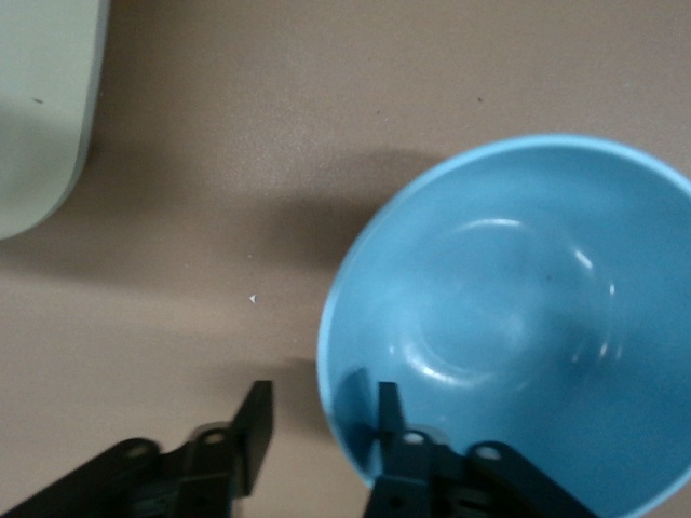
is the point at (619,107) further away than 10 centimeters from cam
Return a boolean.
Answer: True
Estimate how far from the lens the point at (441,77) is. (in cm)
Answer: It's roughly 16.8 centimeters from the lens.
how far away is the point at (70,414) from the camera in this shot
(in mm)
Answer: The camera is 189 millimeters from the point at (70,414).
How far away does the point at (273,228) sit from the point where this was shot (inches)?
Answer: Around 7.0 inches.
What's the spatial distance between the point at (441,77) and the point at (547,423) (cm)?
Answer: 14.8 centimeters or so.
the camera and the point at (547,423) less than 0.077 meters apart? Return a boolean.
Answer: False
